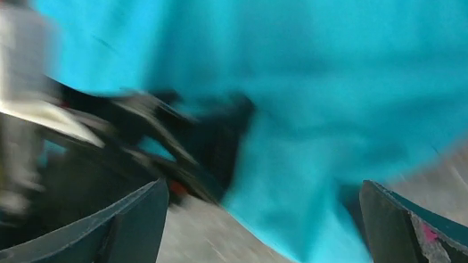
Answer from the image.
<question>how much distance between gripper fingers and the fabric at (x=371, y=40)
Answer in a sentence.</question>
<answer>Distance from the claw tips to the fabric at (x=371, y=40) is estimated at 5.3 inches.</answer>
